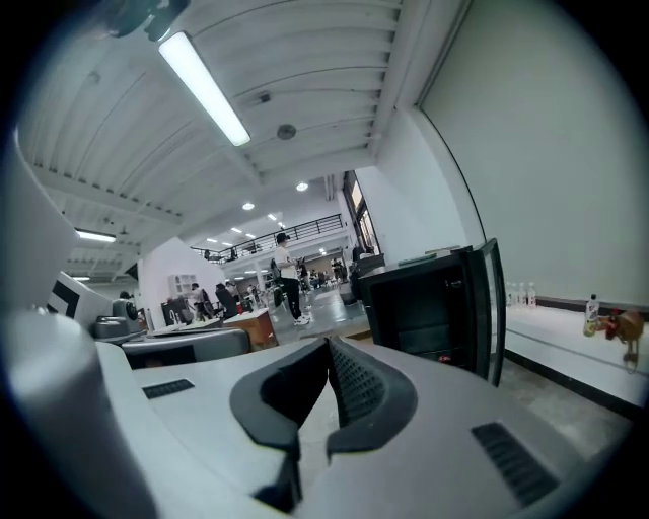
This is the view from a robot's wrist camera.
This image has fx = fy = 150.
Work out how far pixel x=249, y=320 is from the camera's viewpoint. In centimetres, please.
202.4 centimetres.

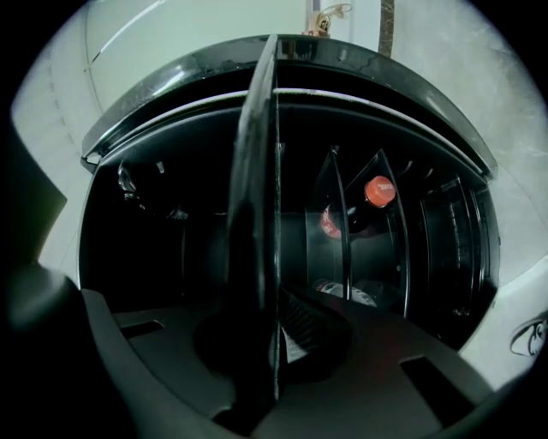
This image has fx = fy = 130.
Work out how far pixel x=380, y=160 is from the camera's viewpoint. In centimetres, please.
14.2 centimetres.

